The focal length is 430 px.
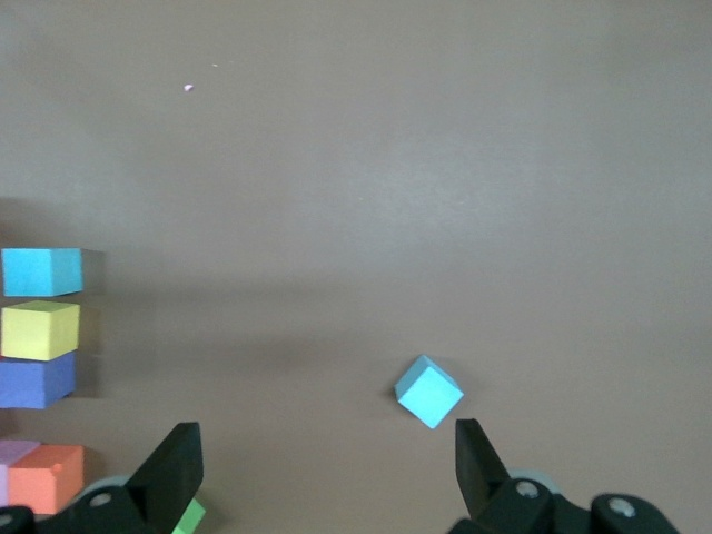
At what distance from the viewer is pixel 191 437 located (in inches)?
5.61

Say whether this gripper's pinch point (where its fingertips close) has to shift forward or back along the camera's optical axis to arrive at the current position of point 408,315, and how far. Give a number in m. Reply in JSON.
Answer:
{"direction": "forward", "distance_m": 0.434}

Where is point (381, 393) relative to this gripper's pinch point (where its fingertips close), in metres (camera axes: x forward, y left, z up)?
(0.442, -0.042, -0.116)

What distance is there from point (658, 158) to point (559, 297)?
233 millimetres

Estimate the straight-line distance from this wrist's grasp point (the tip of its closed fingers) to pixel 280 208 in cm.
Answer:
45.2

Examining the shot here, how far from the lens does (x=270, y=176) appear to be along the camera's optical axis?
57.9cm

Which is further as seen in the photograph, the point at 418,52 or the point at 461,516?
the point at 461,516

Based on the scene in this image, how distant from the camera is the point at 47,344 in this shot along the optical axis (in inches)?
21.06

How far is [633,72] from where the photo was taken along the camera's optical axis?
0.576 meters

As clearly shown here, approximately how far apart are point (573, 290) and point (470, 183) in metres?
0.210

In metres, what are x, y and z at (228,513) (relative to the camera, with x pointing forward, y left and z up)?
(0.618, 0.188, -0.354)

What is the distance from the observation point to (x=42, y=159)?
572mm

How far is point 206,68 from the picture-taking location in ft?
1.857

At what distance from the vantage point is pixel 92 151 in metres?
0.572

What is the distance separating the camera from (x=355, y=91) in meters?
0.573

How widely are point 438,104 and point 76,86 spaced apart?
482 mm

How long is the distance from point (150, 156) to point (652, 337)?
2.428 feet

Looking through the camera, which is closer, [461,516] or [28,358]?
[28,358]

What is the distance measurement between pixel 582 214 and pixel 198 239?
1.730 ft

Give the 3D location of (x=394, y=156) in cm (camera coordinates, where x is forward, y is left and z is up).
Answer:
(58.0, -4.8, 15.2)

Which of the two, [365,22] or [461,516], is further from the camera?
[461,516]

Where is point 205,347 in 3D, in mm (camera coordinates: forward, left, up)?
(597, 213, -110)

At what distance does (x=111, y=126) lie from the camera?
0.570 meters

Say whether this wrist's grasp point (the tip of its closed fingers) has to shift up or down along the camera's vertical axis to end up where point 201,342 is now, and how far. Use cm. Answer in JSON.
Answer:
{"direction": "down", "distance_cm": 4.2}

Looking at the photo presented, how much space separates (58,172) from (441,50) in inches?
21.23
